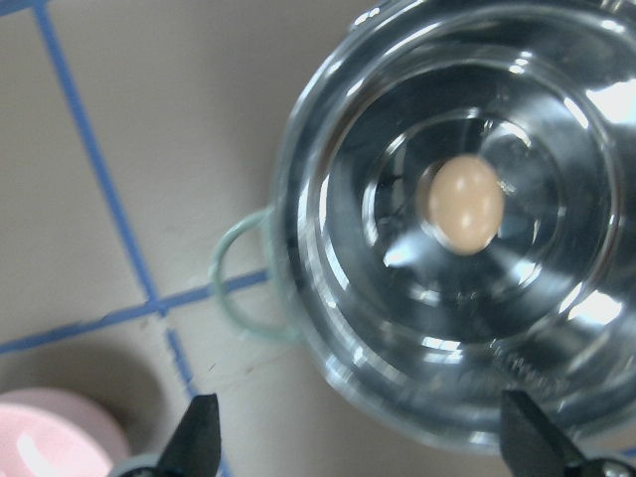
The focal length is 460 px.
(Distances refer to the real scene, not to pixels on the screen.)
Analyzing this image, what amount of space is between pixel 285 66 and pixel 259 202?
0.100m

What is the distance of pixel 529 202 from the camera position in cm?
30.3

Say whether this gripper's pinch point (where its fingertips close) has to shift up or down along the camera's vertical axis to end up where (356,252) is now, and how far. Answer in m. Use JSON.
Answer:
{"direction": "up", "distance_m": 0.048}

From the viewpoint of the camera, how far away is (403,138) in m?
0.292

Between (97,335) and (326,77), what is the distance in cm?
28.1

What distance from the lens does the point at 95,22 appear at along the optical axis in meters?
0.324

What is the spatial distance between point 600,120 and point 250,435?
0.341 m

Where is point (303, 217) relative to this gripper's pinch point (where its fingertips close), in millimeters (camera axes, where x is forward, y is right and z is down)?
(68, -21, -69)

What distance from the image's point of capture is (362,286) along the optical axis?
30.2cm

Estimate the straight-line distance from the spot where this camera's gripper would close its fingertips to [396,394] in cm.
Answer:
9.2

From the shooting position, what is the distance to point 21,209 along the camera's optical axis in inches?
13.63

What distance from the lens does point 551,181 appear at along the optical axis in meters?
0.300

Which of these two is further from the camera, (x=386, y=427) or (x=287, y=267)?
(x=386, y=427)

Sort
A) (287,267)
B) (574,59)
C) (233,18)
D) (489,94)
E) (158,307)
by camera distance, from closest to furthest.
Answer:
(287,267) → (574,59) → (489,94) → (233,18) → (158,307)

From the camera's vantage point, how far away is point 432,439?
9.40 inches

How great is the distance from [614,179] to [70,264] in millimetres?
387

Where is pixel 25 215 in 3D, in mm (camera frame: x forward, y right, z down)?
(347, -225, -17)

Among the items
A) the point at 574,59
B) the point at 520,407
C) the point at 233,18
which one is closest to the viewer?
the point at 520,407

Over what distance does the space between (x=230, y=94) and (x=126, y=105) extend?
7.6 cm

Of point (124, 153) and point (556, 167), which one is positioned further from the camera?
point (124, 153)

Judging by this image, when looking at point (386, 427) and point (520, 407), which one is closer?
point (520, 407)

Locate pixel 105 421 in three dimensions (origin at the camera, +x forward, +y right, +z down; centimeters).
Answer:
(33.8, -16.0, 13.6)

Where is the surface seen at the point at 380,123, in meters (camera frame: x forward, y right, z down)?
(0.283, 0.035, -0.070)

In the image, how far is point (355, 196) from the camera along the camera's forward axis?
0.971ft

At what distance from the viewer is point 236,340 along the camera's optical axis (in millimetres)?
365

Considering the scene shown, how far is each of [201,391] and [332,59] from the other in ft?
0.925

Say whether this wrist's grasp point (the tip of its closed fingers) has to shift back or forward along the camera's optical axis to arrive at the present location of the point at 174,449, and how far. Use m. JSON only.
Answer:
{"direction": "back", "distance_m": 0.046}
